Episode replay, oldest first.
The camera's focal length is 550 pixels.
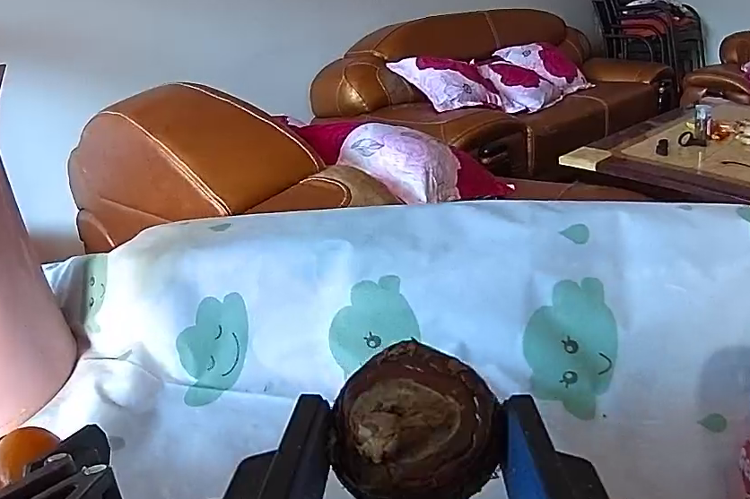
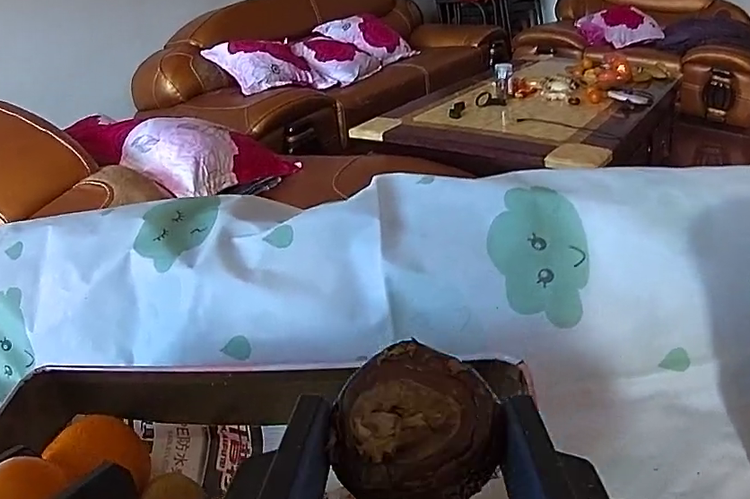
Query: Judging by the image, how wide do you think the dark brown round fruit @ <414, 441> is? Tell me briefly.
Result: About 1.4 inches, judging by the image.
